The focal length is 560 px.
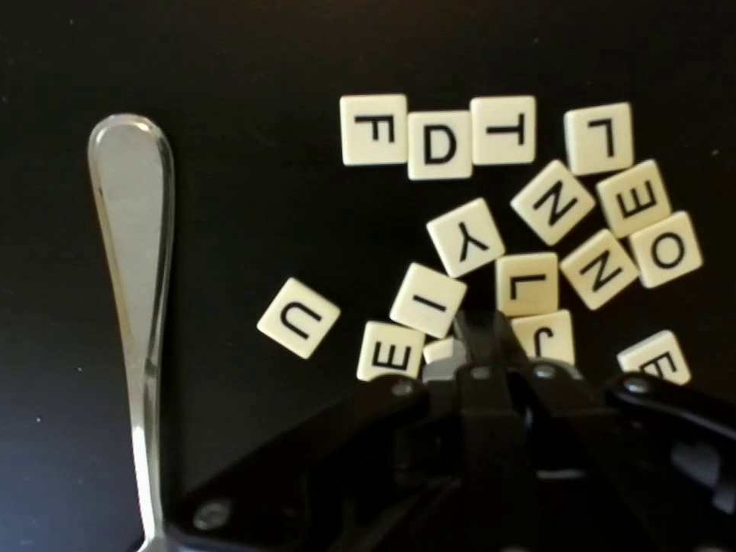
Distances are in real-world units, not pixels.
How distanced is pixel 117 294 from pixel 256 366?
4.6 centimetres

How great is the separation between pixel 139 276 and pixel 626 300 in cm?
15.0

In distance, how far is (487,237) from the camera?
169 millimetres

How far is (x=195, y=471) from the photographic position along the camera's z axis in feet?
0.594

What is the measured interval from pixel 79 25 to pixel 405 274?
0.370 ft

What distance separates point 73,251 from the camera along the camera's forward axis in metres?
0.166

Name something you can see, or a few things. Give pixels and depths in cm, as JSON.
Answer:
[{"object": "metal spoon", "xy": [132, 223], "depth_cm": 16.4}, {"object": "partly covered tile", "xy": [442, 349], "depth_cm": 17.6}]

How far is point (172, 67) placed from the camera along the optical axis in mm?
157

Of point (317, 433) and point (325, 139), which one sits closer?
point (317, 433)

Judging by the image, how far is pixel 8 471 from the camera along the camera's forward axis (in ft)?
0.586

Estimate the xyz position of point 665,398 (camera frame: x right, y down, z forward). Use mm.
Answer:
(61, 25, 114)

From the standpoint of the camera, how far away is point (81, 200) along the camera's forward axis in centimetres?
16.3

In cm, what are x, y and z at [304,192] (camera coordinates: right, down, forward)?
(-1.8, -2.5, 16.5)

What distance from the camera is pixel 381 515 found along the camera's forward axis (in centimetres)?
11.6

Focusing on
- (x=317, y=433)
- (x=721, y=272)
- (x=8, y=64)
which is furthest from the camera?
(x=721, y=272)

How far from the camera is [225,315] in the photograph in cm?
17.2

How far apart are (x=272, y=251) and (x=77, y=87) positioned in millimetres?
69
